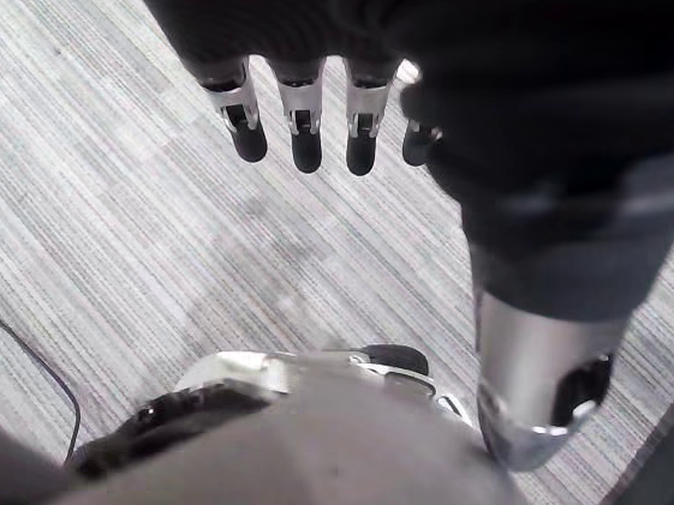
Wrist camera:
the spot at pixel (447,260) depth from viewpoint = 60.7 centimetres
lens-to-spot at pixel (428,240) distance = 61.3 centimetres
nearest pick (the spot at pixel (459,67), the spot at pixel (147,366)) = the spot at pixel (459,67)
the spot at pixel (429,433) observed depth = 14.2 centimetres
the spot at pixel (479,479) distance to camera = 12.7 centimetres
